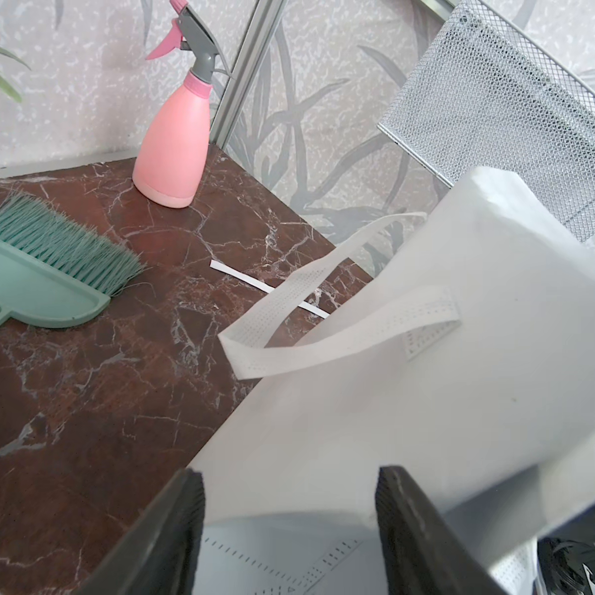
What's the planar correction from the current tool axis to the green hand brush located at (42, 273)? left 21.5 cm and down 2.6 cm
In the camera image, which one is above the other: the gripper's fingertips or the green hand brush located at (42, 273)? the green hand brush located at (42, 273)
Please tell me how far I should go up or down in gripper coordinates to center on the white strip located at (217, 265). down 7.6 cm
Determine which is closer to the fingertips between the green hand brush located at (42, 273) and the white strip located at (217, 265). green hand brush
